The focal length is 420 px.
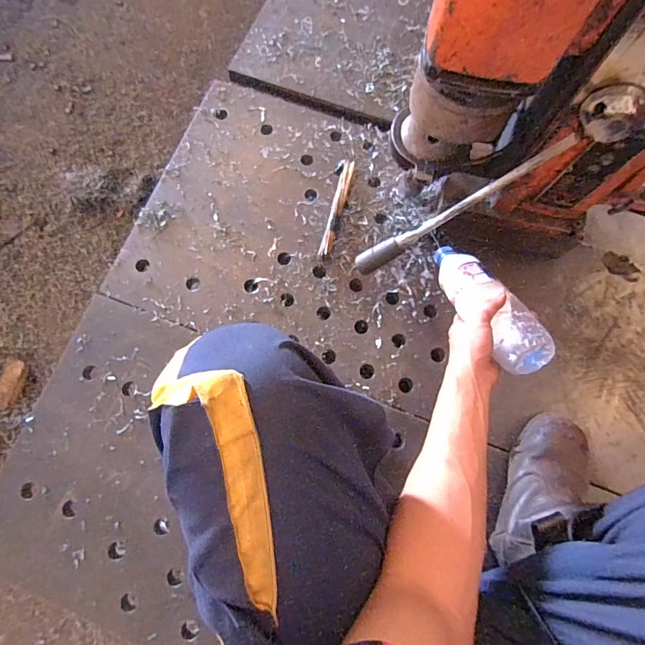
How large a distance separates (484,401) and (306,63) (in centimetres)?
74.6

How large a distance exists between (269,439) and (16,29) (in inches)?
86.74

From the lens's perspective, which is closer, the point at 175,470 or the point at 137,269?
the point at 175,470

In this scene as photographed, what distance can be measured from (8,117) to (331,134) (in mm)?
1513

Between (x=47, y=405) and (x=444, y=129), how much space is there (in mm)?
735

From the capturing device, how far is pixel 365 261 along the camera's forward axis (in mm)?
649

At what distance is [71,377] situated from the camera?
2.274 ft

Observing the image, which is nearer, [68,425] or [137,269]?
[68,425]

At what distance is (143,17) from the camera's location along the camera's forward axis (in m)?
1.69

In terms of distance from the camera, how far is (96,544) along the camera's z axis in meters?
0.64

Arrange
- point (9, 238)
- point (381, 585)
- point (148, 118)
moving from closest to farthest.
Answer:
point (381, 585) → point (9, 238) → point (148, 118)

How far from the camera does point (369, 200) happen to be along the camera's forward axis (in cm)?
78.8

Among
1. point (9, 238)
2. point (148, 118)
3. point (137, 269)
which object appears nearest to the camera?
point (137, 269)

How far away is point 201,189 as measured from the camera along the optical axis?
78.4 centimetres

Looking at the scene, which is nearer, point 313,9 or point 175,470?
point 175,470

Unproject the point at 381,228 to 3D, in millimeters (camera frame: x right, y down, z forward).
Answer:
(109, -175, 777)

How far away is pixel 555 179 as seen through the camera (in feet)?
1.97

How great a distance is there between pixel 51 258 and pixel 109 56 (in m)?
0.87

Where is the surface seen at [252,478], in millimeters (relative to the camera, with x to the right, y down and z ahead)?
(-40, 87, 239)

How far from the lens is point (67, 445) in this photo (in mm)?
673

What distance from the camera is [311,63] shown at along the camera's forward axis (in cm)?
84.4

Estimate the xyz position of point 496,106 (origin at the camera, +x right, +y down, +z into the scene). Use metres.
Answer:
(0.198, -0.248, 0.481)

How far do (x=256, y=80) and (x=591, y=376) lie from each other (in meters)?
0.83
